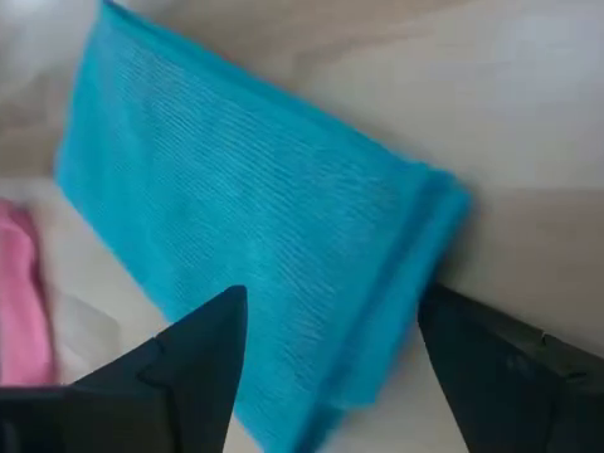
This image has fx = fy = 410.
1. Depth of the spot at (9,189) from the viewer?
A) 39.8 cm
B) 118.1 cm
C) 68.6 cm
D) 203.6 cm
A)
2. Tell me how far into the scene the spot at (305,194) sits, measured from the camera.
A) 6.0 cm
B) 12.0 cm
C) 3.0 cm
B)
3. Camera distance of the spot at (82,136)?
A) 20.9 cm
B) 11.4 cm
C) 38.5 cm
A)
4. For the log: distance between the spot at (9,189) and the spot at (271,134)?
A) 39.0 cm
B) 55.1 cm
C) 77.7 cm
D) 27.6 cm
A)
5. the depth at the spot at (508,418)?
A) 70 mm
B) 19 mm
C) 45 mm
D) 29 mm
A)
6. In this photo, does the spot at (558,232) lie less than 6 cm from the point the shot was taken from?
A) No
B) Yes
A)
